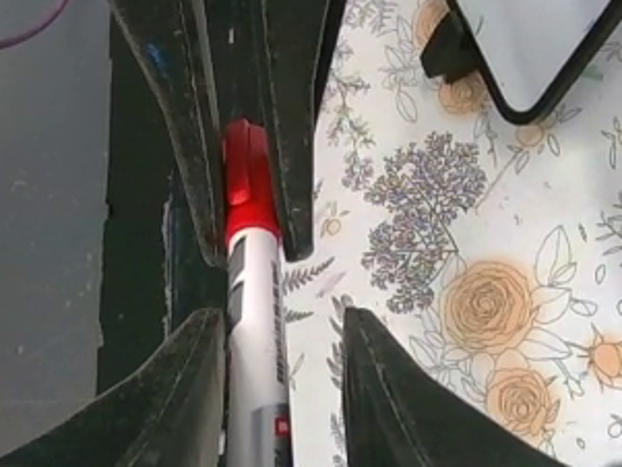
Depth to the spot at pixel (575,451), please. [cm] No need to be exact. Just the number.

30

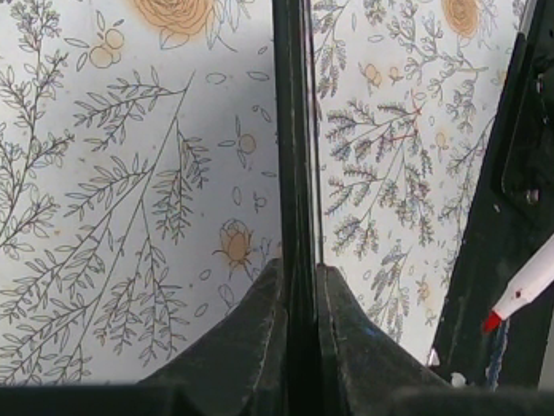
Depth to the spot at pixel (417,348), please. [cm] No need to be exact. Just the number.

36

